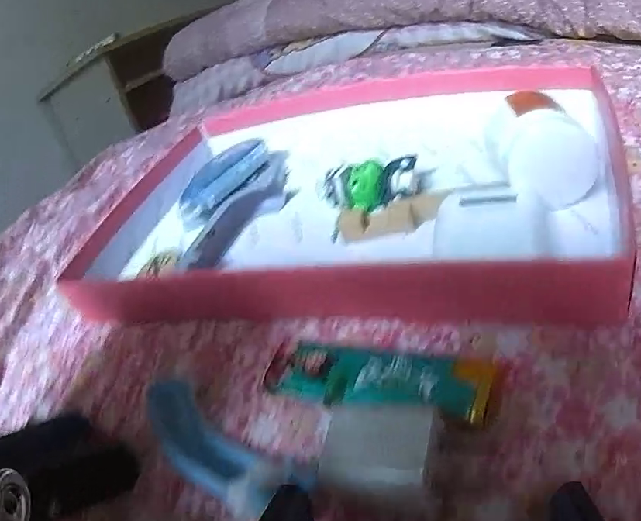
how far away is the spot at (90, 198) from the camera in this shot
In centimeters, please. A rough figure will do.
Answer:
49 cm
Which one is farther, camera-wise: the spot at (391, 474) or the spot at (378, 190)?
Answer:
The spot at (378, 190)
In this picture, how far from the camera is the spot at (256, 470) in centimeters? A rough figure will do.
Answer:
13 cm
